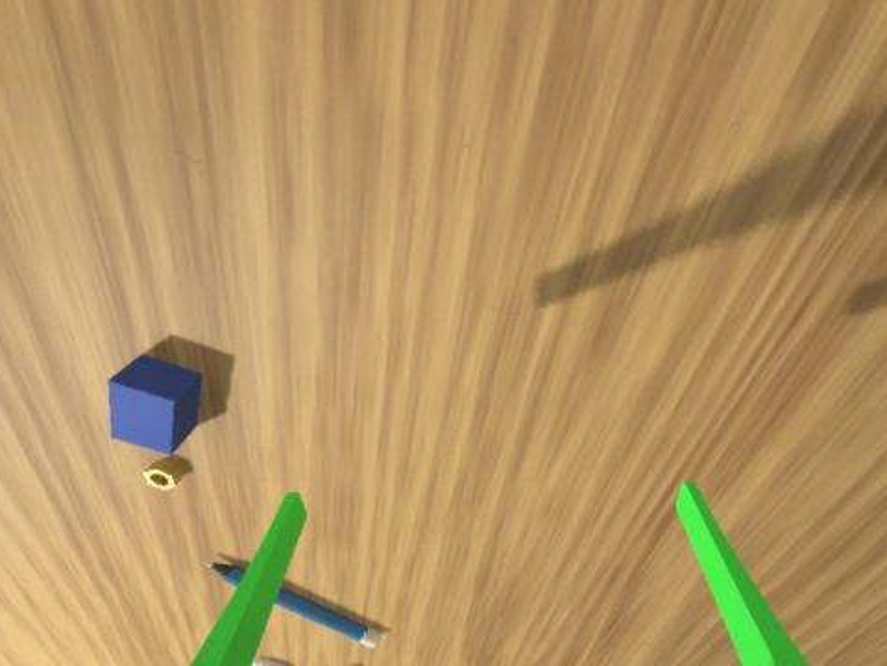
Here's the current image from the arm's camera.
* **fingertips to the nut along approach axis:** 6.1 centimeters
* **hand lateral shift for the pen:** left by 11.3 centimeters
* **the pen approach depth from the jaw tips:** 5.8 centimeters
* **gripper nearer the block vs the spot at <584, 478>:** the spot at <584, 478>
